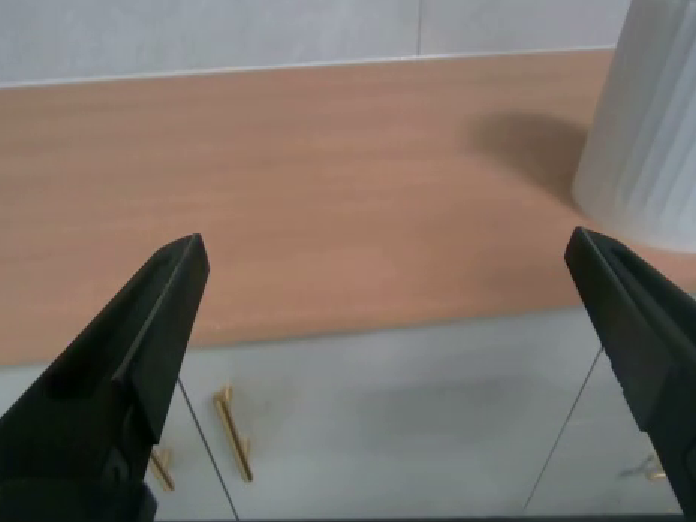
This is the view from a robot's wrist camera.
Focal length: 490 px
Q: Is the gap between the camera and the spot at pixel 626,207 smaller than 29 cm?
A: nope
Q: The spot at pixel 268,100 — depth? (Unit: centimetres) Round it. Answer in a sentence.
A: The estimated depth of the spot at pixel 268,100 from the camera is 70 cm.
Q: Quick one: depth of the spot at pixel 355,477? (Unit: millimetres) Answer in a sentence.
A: The camera sees the spot at pixel 355,477 at a depth of 561 mm.
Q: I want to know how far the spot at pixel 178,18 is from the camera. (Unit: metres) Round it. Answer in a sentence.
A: The camera sees the spot at pixel 178,18 at a depth of 0.75 m.
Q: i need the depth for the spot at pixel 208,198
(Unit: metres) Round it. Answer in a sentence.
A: The camera sees the spot at pixel 208,198 at a depth of 0.49 m.
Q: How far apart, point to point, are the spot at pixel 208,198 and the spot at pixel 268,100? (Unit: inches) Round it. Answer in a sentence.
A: The segment joining the spot at pixel 208,198 and the spot at pixel 268,100 has a length of 10 in.
